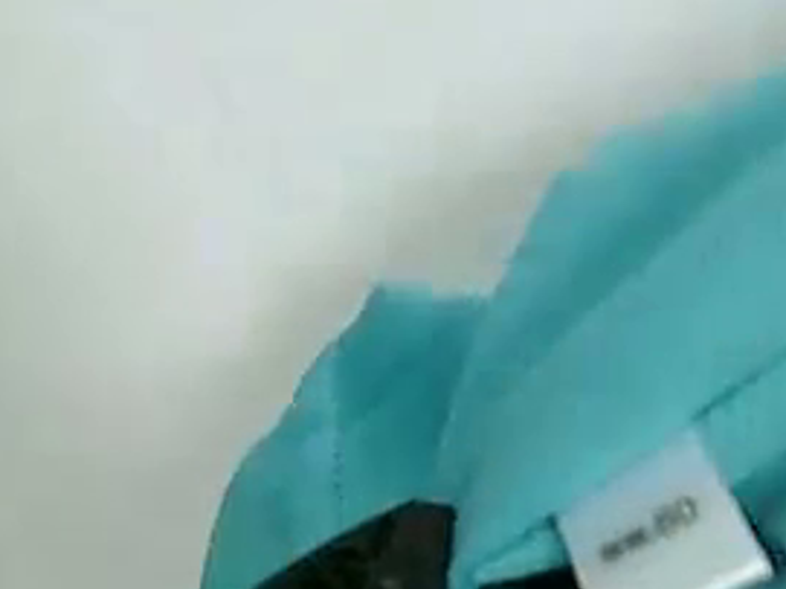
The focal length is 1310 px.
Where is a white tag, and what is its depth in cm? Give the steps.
Position in the image: (659, 546)
Opposite edges: (578, 583), (735, 503)
Span in the image = sqrt((735 - 578)**2 + (583 - 503)**2) = 176 px
True span ~ 1.5 cm
Distance = focal length * true span / span in the image = 1310 * 1.5 / 176 = 11.2 cm
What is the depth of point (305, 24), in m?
0.21
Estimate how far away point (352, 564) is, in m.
0.12
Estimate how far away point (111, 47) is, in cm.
21.8
